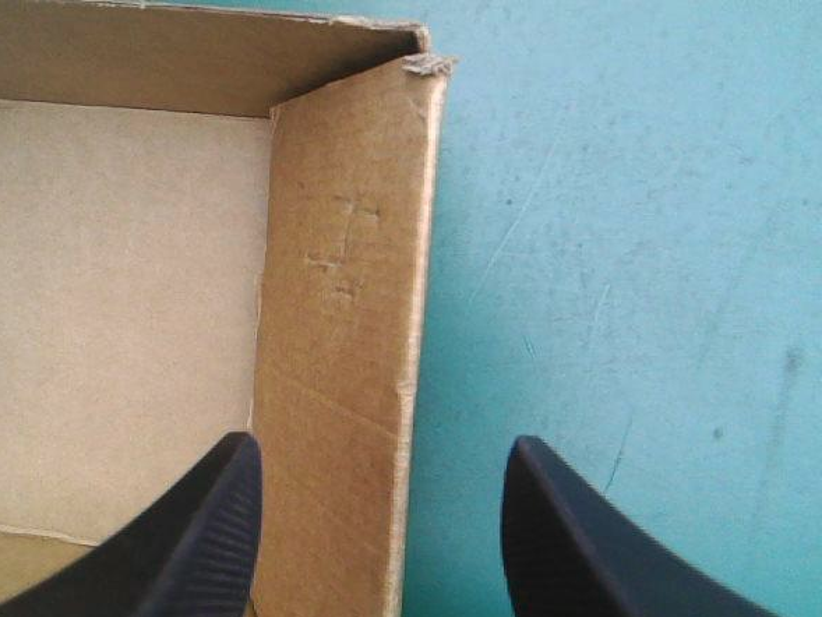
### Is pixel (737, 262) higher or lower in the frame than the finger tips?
Pixel (737, 262) is higher in the frame.

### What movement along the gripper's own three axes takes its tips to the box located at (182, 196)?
Estimate: 7.5 centimeters left, 1.8 centimeters up and 16.0 centimeters forward.

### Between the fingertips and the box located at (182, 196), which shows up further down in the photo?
The fingertips are further down in the photo.

